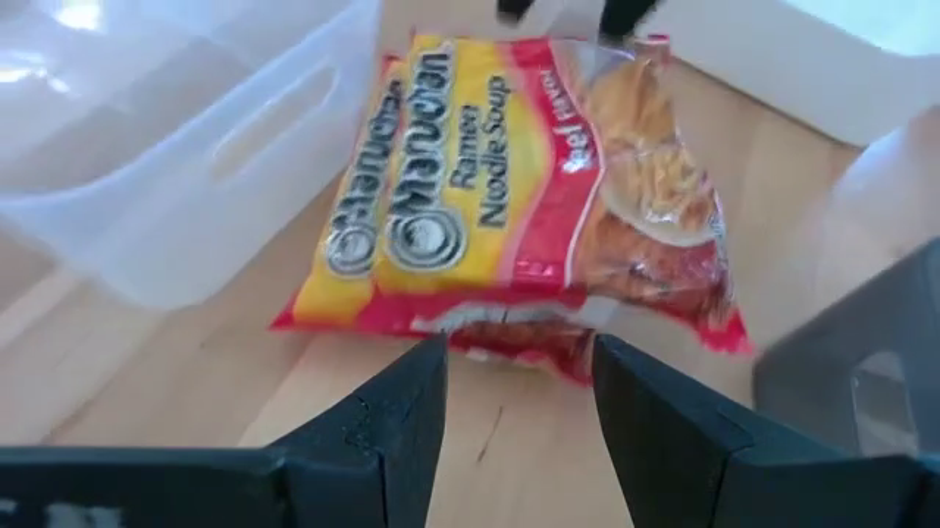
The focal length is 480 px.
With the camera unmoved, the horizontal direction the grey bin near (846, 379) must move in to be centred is left.
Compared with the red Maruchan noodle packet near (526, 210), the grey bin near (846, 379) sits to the right in the photo.
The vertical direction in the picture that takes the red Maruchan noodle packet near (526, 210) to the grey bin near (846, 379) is down.
